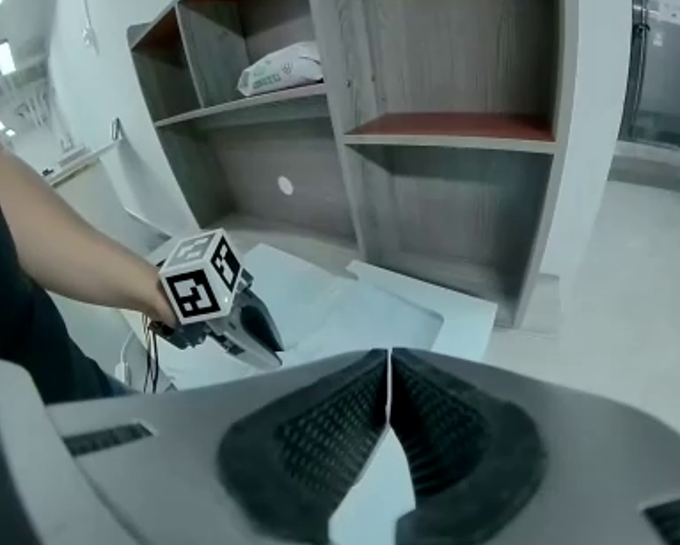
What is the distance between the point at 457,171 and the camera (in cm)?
37.5

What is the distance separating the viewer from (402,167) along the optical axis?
42.3cm

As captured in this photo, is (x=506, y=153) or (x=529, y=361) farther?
(x=529, y=361)

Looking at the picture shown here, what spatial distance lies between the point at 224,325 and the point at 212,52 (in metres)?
0.48

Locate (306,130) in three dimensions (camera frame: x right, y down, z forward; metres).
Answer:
(-0.076, -0.281, 0.491)

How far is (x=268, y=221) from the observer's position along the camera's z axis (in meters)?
0.77

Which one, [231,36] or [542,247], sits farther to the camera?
[231,36]

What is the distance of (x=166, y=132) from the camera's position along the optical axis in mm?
625

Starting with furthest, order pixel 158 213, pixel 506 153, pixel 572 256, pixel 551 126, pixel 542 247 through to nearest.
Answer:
pixel 158 213, pixel 572 256, pixel 506 153, pixel 542 247, pixel 551 126

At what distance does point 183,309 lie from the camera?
0.30 metres

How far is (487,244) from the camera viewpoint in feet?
1.42

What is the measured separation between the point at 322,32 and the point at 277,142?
1.169 feet

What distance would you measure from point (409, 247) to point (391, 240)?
0.06 m

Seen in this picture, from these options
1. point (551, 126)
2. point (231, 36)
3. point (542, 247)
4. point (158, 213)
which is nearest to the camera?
point (551, 126)

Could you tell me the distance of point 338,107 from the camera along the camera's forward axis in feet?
0.93

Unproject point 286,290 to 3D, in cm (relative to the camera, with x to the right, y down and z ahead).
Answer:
(-10.4, 3.6, 53.7)

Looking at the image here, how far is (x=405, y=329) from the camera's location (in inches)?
15.93

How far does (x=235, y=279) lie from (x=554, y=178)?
14.71 inches

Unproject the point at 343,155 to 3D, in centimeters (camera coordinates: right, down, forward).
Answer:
(0.2, -15.0, 32.4)

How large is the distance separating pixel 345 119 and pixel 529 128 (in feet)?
0.72

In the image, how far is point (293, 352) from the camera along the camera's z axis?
0.43 metres

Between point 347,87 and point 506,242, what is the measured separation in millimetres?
361

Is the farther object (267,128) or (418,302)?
(267,128)
